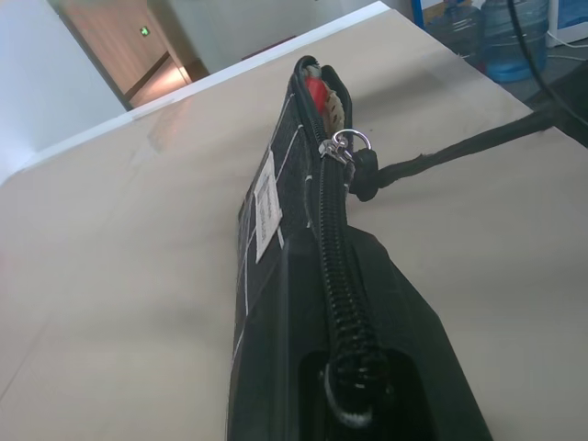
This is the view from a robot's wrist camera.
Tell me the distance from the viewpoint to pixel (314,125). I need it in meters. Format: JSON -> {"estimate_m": 0.131}
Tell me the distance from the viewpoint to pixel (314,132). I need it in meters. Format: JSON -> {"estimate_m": 0.126}
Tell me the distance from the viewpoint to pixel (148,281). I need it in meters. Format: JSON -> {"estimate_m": 0.284}
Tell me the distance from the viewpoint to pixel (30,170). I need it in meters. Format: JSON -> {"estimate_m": 0.764}
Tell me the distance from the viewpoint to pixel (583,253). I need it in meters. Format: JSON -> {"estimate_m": 0.157}
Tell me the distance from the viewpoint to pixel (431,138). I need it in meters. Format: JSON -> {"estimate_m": 0.267}
